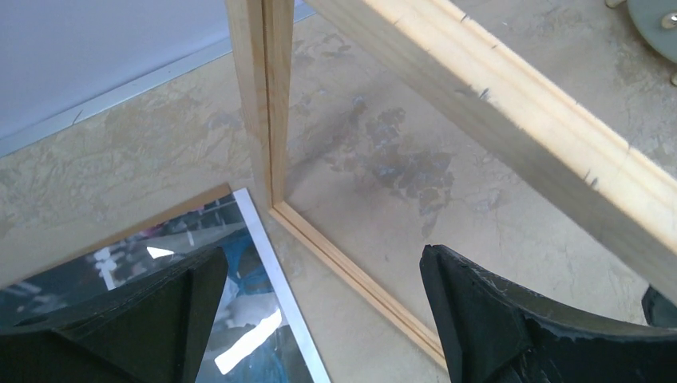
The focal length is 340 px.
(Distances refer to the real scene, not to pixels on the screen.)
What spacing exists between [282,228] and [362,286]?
116mm

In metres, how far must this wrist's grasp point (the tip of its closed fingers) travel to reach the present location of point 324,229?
0.262

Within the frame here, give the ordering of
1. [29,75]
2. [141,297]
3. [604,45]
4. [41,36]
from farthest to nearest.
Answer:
[604,45] > [29,75] > [41,36] > [141,297]

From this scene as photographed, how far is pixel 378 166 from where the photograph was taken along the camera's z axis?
432 mm

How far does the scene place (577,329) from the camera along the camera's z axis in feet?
0.194

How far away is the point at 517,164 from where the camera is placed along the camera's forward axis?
0.362 ft

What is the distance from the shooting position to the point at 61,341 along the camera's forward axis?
0.062 metres

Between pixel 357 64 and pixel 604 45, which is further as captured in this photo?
pixel 604 45

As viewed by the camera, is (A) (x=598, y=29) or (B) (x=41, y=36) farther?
(A) (x=598, y=29)

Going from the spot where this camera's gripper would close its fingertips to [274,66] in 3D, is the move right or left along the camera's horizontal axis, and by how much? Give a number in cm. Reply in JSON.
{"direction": "left", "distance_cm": 2.7}

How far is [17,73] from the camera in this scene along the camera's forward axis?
36.0cm

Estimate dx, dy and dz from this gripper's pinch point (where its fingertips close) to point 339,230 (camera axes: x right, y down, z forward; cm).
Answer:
(0.3, 1.7, 26.2)

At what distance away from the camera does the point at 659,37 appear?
48.1 cm

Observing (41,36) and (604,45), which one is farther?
(604,45)

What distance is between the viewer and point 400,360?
15.15 inches

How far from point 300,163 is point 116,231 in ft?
0.726

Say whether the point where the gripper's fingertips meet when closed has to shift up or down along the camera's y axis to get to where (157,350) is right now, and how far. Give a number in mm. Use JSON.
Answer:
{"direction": "down", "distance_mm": 18}

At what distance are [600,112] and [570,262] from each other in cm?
22.4

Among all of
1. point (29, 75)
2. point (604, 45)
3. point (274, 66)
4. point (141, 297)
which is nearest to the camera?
point (141, 297)

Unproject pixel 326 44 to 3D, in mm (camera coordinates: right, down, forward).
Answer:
(-24, -204, 463)

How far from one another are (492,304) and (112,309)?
0.092 metres

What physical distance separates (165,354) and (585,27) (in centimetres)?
66.0

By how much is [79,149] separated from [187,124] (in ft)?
0.410

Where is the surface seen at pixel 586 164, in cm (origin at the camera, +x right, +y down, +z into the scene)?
(7.1, -0.9, 9.9)

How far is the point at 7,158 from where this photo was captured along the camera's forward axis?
0.389m

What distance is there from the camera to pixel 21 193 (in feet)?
1.255

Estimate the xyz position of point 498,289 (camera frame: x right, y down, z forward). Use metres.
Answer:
(0.042, 0.026, 0.093)
